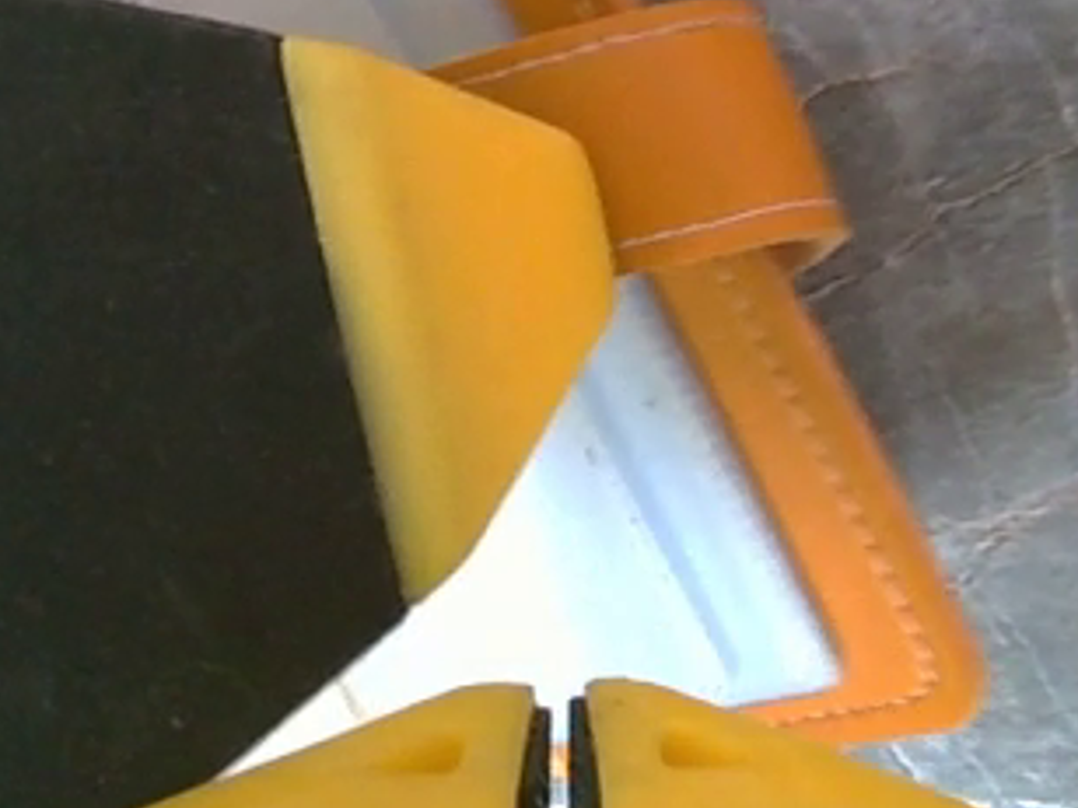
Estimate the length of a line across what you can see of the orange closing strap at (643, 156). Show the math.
Physical span ~ 2.2 cm
Edge pixels: (595, 17), (681, 265)
Span in the image = sqrt((681 - 595)**2 + (265 - 17)**2) = 262 px
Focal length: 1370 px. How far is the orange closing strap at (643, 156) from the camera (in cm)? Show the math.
Depth = focal length * physical span / span in the image = 1370 * 2.2 / 262 = 11.5 cm
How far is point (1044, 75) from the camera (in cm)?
14.6
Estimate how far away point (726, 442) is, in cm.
12.6
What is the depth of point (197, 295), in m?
0.08
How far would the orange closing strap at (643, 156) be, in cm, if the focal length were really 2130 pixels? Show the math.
Depth = focal length * physical span / span in the image = 2130 * 2.2 / 262 = 17.9 cm
